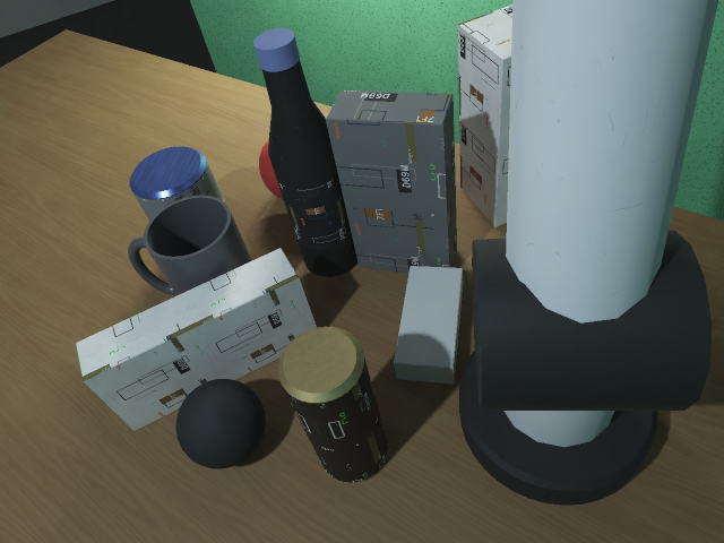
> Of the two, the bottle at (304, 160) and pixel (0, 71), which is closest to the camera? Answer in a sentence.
Looking at the bottle at (304, 160) and pixel (0, 71), the camera sits closer to the bottle at (304, 160).
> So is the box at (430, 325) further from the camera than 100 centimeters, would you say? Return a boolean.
false
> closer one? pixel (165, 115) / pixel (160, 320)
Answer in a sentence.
Weighing pixel (165, 115) against pixel (160, 320) for camera distance, the nearer is pixel (160, 320).
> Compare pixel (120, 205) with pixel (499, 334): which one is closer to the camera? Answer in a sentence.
Between pixel (120, 205) and pixel (499, 334), the lens is nearest to pixel (499, 334).
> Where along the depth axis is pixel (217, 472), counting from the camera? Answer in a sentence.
The scene depth at pixel (217, 472) is 44.5 centimeters.
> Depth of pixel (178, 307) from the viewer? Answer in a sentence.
The range from the camera to pixel (178, 307) is 44.8 centimeters.
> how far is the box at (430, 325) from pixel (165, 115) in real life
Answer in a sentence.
The distance of pixel (165, 115) from the box at (430, 325) is about 53.5 centimeters.
